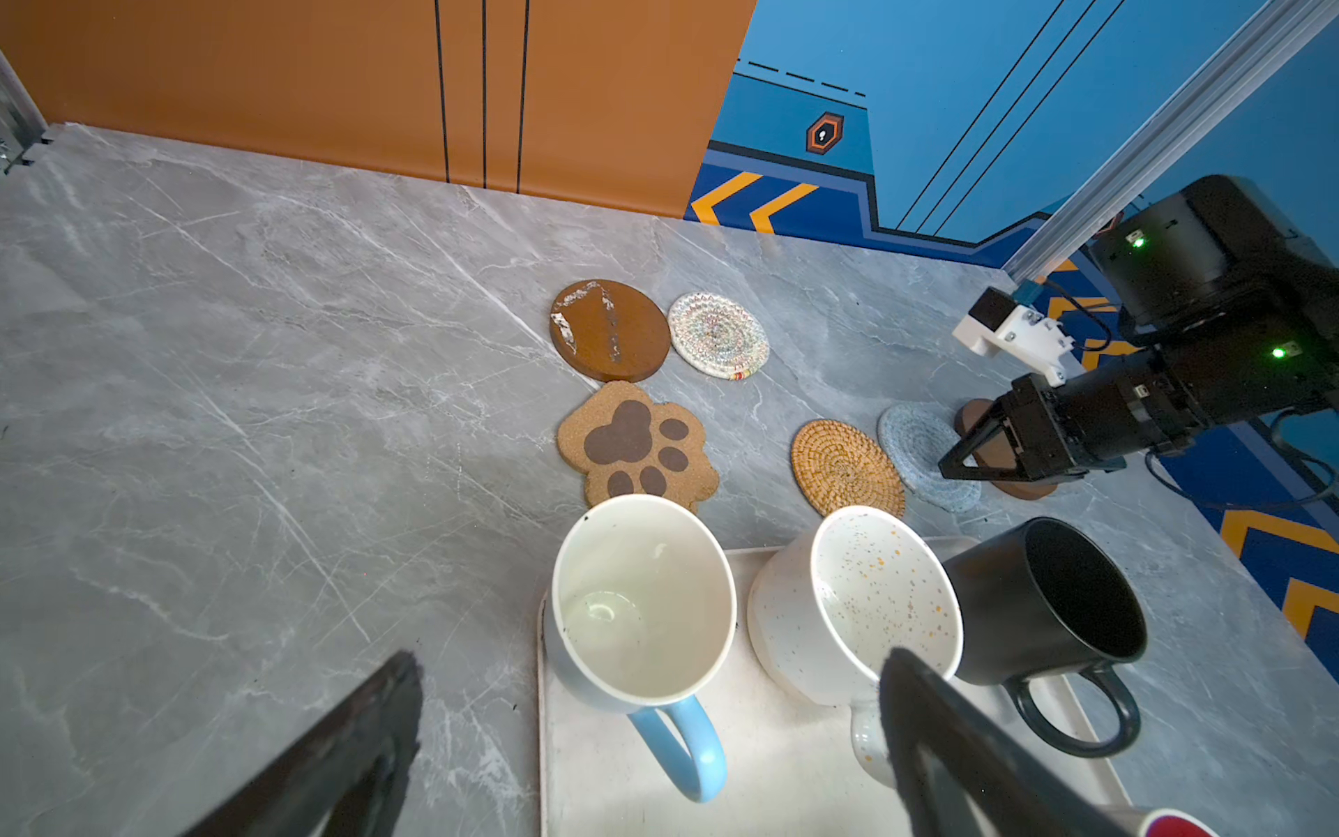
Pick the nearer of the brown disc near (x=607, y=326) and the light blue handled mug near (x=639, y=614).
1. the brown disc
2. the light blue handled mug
2.
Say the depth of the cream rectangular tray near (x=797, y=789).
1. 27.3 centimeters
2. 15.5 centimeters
1.
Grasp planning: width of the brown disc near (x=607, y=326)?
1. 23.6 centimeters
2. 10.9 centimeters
2.
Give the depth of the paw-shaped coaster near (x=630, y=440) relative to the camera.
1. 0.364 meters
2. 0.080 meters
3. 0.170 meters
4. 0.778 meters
1.
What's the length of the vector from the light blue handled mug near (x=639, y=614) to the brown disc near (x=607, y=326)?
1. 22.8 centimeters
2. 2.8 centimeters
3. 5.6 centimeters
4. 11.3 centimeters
1.
